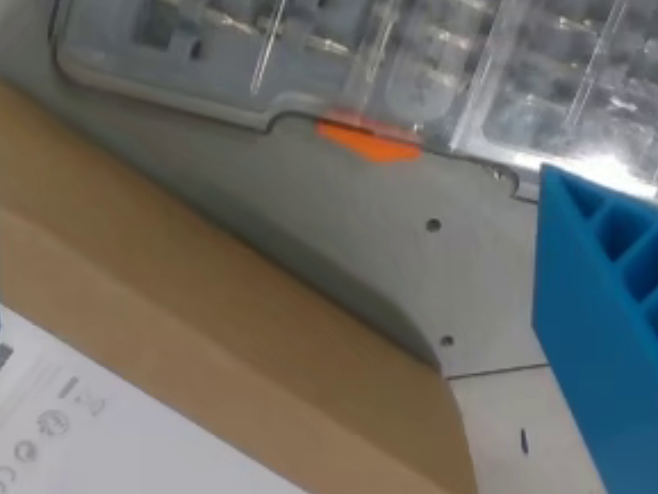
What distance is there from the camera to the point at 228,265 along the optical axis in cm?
34.2

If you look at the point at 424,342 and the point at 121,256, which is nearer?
the point at 121,256

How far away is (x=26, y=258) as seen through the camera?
0.29 meters

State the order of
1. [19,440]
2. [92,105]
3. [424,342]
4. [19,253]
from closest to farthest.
1. [19,253]
2. [19,440]
3. [92,105]
4. [424,342]

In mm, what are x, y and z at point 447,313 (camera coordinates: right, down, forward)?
(32, 18, 379)

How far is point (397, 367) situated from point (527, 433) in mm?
55

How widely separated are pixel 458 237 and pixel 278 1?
0.09 metres

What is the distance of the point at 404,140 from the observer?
334 millimetres

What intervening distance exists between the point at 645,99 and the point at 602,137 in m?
0.01

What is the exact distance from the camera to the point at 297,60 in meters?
0.32

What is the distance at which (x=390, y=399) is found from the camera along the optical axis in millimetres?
347

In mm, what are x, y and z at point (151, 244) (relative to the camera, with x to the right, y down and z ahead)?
(-42, 0, 323)

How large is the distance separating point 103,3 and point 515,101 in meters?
0.10

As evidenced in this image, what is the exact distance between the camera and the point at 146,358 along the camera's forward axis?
0.31 meters

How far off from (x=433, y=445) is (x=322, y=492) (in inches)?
1.31

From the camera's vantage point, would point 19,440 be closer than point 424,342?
Yes

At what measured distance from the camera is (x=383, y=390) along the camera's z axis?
34.8 centimetres

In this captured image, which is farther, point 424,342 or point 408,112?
point 424,342

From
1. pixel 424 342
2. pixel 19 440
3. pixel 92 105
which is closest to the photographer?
pixel 19 440

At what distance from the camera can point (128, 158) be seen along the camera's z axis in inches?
13.77

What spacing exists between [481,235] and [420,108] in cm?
5.2

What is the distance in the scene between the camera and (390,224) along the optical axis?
365mm

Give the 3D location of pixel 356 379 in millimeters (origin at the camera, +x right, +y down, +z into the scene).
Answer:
(7, 33, 342)
